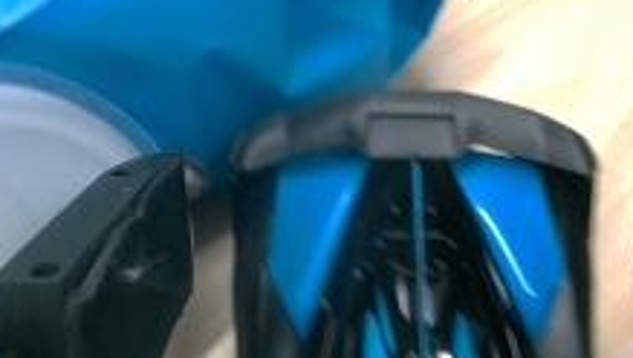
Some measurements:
What distance is the spot at pixel [322, 261] from the camera at? [centimetres]

9.8cm

Please report the distance between the lens and the spot at pixel [278, 304]. [centimetres]

9.7cm

What depth does the camera see the spot at pixel [238, 238] at? [centimetres]

10.8cm

Which of the spot at pixel [380, 324] and the spot at pixel [359, 10] is the camera farther from?

The spot at pixel [359, 10]

What is the depth value of the spot at pixel [244, 220]? [centimetres]

11.0cm

For this image, determine the depth of the spot at pixel [599, 166]. [centimetres]

15.0cm

